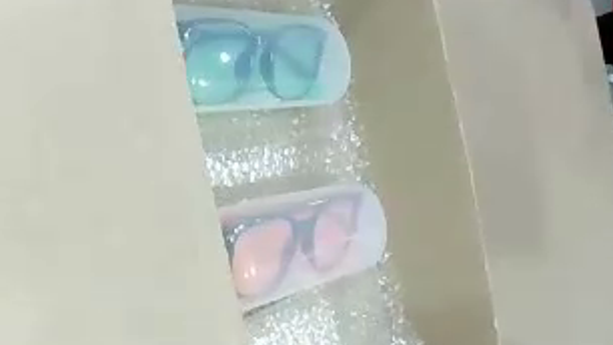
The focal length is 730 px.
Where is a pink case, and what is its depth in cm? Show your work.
Position in the image: (301, 239)
Edges: (297, 193), (317, 285)
Size in the image = sqrt((317 - 297)**2 + (285 - 193)**2) = 94 px
Real size ~ 6.5 cm
Depth = focal length * real size / size in the image = 730 * 6.5 / 94 = 50.5 cm
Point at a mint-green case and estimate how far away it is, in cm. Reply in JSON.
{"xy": [259, 57], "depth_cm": 45.5}
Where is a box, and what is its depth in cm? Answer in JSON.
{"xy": [15, 227], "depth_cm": 24.8}
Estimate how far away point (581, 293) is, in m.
0.964
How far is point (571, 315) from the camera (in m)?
0.922
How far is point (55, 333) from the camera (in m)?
0.256
